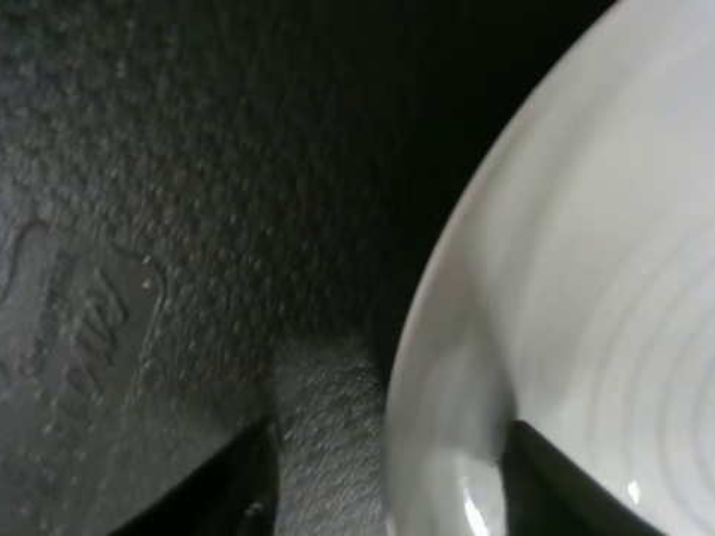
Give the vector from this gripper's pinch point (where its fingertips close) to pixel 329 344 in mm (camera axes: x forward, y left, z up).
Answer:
(0, 11, 20)

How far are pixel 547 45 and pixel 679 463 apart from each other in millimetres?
90

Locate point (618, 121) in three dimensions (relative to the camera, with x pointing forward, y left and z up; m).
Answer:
(0.081, -0.046, 0.026)

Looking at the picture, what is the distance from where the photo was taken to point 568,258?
0.290 feet

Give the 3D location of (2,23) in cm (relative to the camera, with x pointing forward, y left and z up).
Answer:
(8.1, 5.7, 4.0)

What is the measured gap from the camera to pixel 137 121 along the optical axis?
0.085 metres

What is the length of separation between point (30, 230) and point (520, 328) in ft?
0.303

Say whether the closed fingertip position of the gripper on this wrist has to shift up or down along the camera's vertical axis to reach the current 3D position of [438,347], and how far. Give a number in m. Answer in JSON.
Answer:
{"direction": "up", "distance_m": 0.020}

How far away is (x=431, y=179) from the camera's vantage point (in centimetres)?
8.7

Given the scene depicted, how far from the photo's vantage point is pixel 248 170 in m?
0.087

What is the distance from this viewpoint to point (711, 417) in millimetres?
96

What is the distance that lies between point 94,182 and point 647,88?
9.8cm

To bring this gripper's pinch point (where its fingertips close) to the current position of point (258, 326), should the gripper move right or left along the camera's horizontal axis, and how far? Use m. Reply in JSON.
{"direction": "left", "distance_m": 0.025}

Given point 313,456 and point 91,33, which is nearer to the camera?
point 91,33

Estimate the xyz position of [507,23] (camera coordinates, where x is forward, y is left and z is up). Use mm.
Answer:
(80, -25, 42)

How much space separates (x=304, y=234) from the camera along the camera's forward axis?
90 millimetres

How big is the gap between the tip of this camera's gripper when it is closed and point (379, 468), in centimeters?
1.1

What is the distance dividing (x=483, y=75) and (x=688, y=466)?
0.093 meters

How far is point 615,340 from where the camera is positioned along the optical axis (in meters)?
0.093

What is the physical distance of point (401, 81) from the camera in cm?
8.2

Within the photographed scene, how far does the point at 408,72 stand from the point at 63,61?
0.189 feet

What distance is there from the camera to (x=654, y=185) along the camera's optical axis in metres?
0.085
